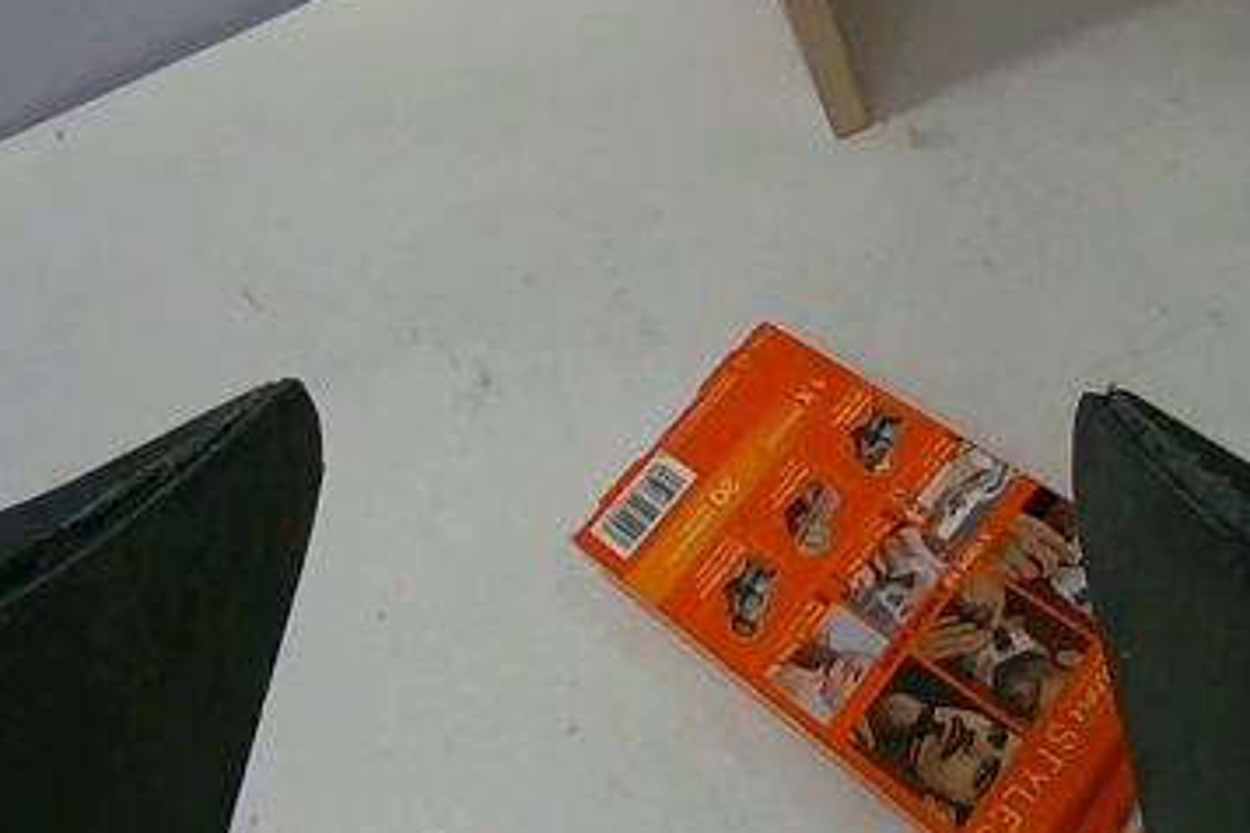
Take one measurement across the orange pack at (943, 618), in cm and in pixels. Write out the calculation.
Real size ~ 9.7 cm
Opposite edges: (833, 755), (1047, 491)
Size in pixels = sqrt((1047 - 833)**2 + (755 - 491)**2) = 340 px
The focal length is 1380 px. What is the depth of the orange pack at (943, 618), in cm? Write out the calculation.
Depth = focal length * real size / size in pixels = 1380 * 9.7 / 340 = 39.4 cm
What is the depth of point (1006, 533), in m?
0.399
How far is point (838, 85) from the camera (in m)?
0.524
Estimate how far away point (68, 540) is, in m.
0.097
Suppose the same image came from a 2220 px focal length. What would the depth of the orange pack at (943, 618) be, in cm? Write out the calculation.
Depth = focal length * real size / size in pixels = 2220 * 9.7 / 340 = 63.3 cm
